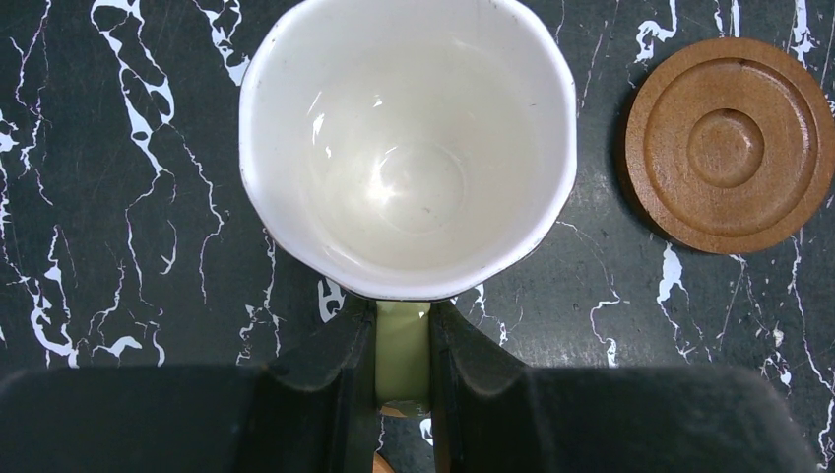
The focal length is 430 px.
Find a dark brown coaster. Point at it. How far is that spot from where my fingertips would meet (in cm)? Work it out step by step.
Where the fingertips would meet: at (402, 291), depth: about 14.9 cm
Dark brown coaster: at (732, 125), depth: about 21.8 cm
Ahead = object depth - fingertip depth = 21.8 - 14.9 = 6.9 cm
Right of the fingertips: about 17.0 cm
Down from the fingertips: about -7.7 cm
Straight-line distance = sqrt(ahead^2 + right^2 + down^2) = sqrt(6.9^2 + 17.0^2 + (-7.7)^2) = 19.9 cm
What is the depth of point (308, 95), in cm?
10.8
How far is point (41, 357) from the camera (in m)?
0.214
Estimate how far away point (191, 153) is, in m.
0.215
